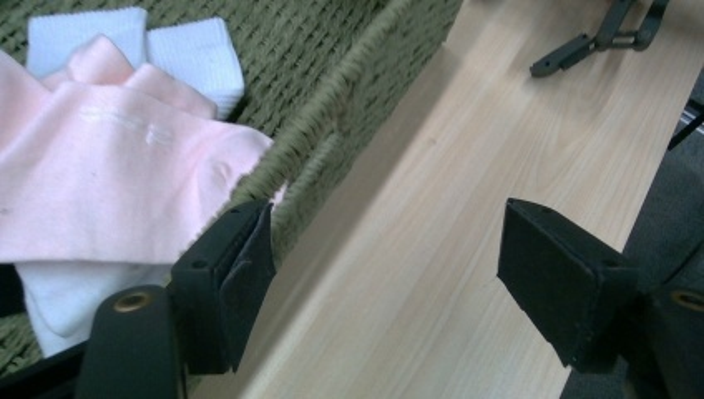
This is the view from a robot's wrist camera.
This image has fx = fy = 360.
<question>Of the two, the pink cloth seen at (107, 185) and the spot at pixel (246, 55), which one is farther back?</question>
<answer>The spot at pixel (246, 55).</answer>
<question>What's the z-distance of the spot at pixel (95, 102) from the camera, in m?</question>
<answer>0.161 meters.</answer>
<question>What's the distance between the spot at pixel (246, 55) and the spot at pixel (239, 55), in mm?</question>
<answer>4 millimeters.</answer>
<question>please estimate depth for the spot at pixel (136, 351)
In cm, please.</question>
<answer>5.3 centimeters.</answer>
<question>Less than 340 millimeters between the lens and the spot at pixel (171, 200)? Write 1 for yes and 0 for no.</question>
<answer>1</answer>
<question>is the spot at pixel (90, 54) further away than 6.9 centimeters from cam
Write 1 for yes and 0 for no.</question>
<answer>1</answer>
